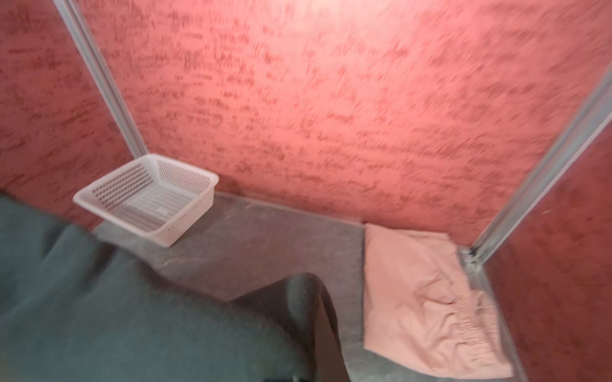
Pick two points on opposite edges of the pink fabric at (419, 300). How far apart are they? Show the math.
Physical size ≈ 27.2 cm
Endpoints: (364, 300), (491, 302)
Apparent size = √((491 − 364)² + (302 − 300)²) = 127 px
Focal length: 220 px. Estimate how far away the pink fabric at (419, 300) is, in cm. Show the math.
Depth = focal length × physical size ÷ apparent size = 220 × 27.2 ÷ 127 = 47.1 cm
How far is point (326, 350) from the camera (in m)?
0.06
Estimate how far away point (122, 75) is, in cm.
66.2
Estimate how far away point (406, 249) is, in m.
0.58
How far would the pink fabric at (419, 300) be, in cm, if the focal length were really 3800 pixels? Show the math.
Depth = focal length × physical size ÷ apparent size = 3800 × 27.2 ÷ 127 = 813.9 cm
